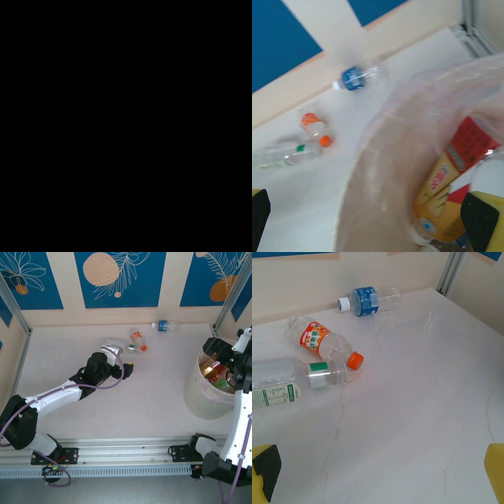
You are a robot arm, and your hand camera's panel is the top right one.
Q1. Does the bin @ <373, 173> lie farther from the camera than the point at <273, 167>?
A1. nope

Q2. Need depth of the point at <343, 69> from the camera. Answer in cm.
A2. Depth: 63.9 centimetres.

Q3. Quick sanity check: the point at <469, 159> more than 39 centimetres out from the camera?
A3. nope

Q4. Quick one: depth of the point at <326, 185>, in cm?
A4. It's roughly 52.3 centimetres from the lens.

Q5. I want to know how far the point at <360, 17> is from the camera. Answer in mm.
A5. The camera is 520 millimetres from the point at <360, 17>.

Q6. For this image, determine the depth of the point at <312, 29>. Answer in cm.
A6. Roughly 51.1 centimetres.

